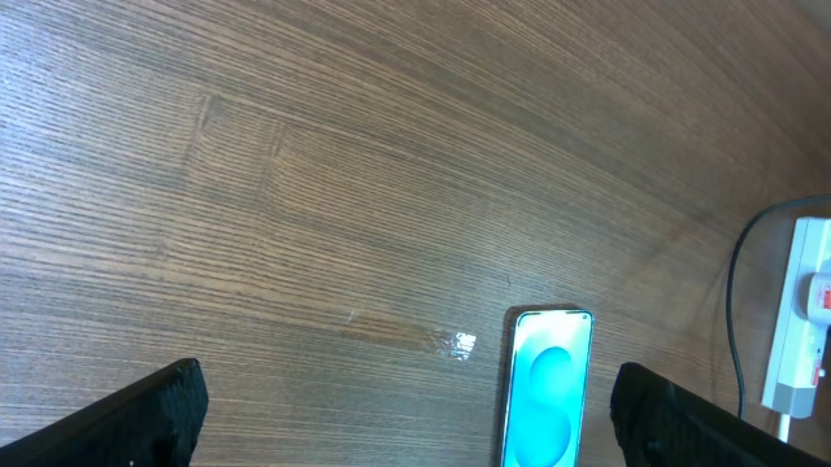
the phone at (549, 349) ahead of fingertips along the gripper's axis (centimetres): 16
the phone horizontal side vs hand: right
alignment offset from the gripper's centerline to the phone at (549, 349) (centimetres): right 10 and down 13
